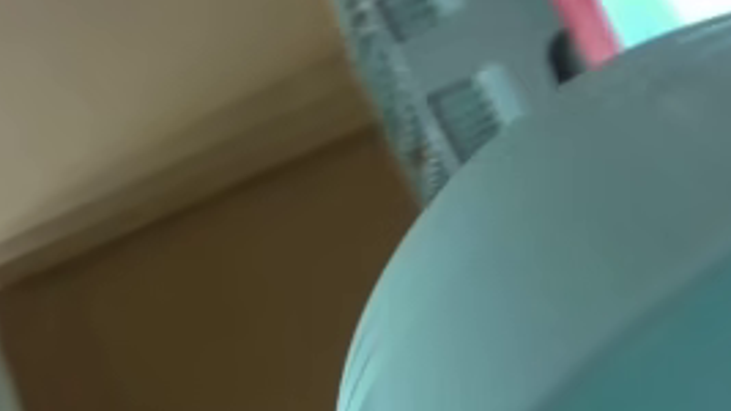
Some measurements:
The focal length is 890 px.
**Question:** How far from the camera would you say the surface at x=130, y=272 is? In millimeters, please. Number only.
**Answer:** 1212

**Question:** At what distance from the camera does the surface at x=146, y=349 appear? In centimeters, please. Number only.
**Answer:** 118.6

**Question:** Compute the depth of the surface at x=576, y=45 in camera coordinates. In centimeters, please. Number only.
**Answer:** 47.0

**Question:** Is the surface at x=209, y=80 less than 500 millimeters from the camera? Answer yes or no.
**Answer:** No

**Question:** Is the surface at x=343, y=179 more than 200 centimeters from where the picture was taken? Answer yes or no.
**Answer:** No

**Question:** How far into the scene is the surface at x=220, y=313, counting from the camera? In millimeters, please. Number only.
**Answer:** 1171

